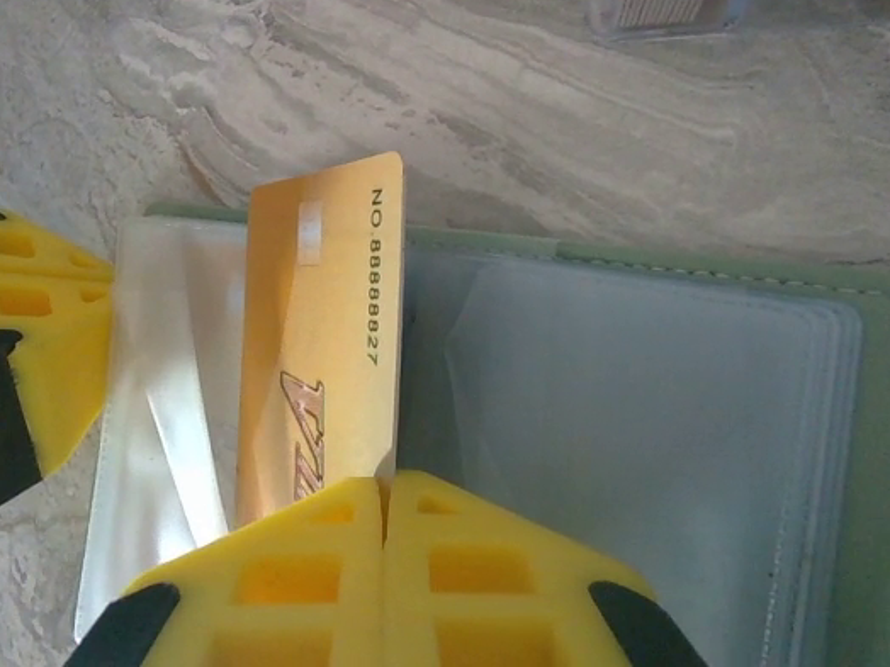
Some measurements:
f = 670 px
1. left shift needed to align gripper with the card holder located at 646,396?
No
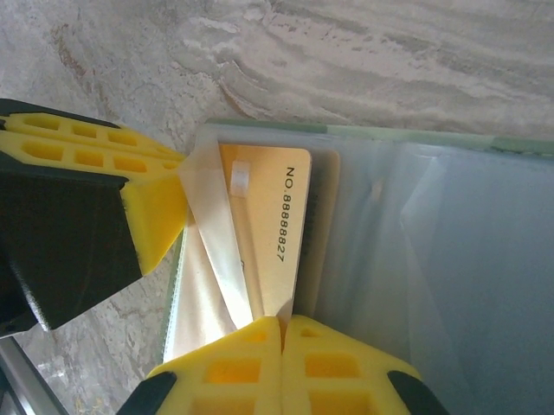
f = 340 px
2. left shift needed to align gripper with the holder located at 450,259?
No
